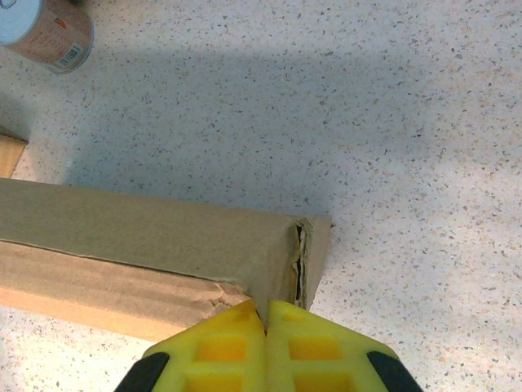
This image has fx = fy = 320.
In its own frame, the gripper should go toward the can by 20.2 cm left and 8.2 cm up.
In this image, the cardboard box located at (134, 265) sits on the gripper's left.
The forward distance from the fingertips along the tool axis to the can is 26.7 cm.
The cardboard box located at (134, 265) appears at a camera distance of 11.3 cm.
